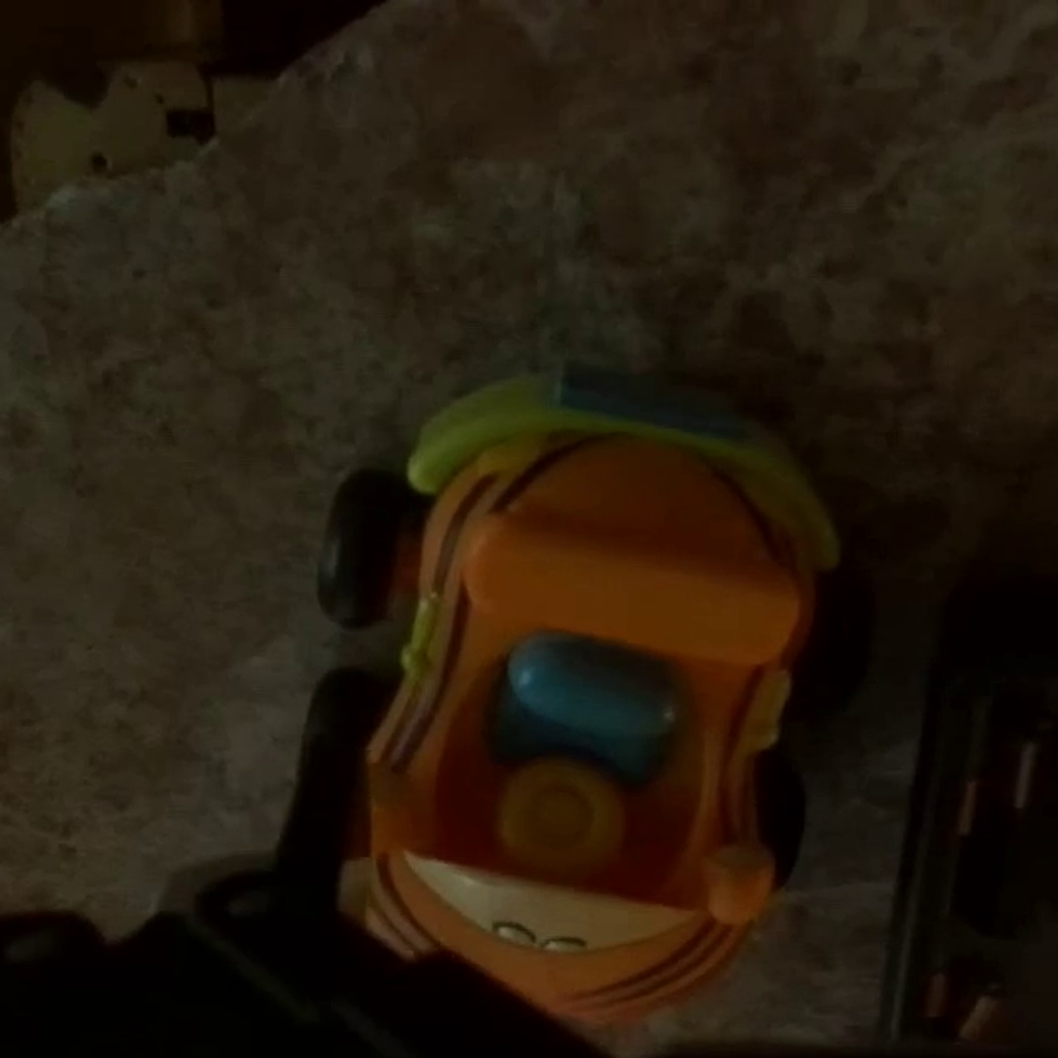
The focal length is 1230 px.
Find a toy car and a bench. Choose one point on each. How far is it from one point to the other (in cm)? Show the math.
Toy car: pixel (590, 703), depth: about 18.5 cm
Bench: pixel (148, 501), depth: about 24.2 cm
Offset across the image: about 8.9 cm
Depth offset = 24.2 - 18.5 = 5.7 cm
Distance = sqrt(offset across the image^2 + depth offset^2) = sqrt(8.9^2 + 5.7^2) = 10.6 cm
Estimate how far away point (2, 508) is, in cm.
24.6
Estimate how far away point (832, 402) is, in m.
0.219
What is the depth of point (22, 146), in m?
0.233
